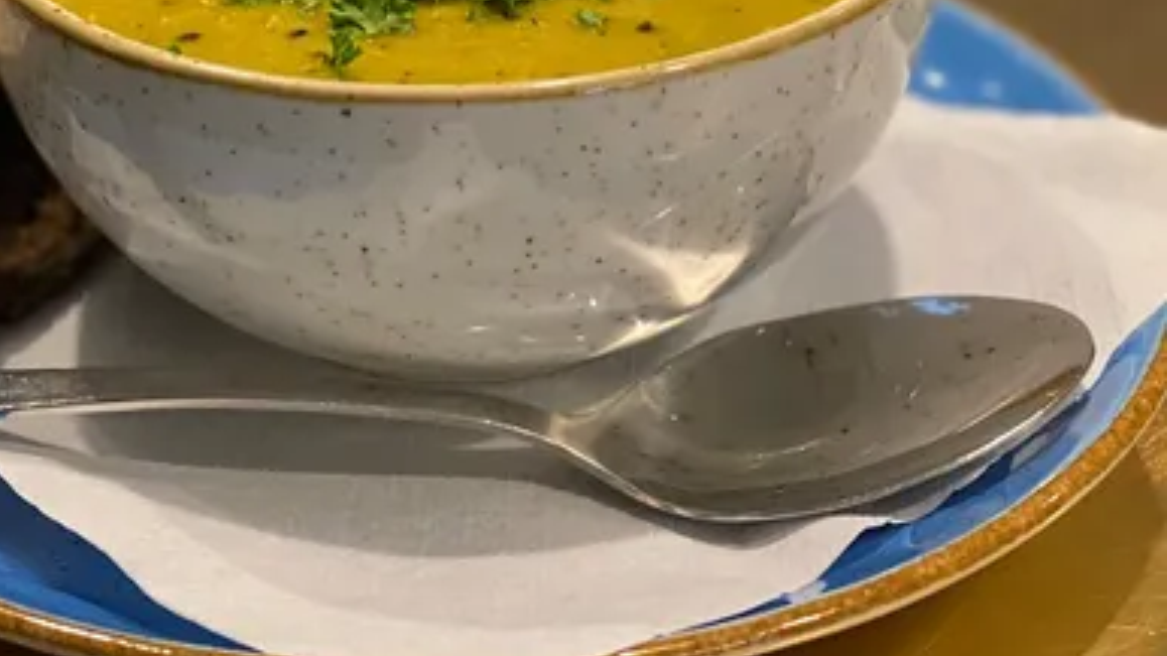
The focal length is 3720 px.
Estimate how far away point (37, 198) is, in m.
0.54
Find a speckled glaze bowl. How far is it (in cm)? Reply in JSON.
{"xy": [451, 161], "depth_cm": 46.9}
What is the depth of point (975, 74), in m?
0.58
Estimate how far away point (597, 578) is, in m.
0.47
